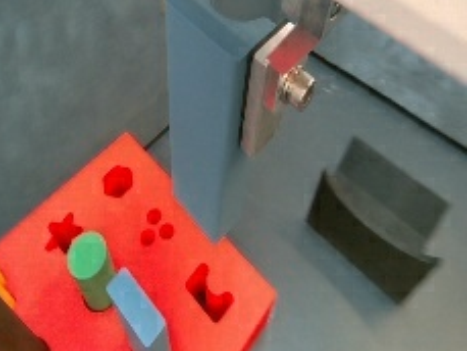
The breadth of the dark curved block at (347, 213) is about 5.8 inches.
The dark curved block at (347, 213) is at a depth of 13.3 inches.
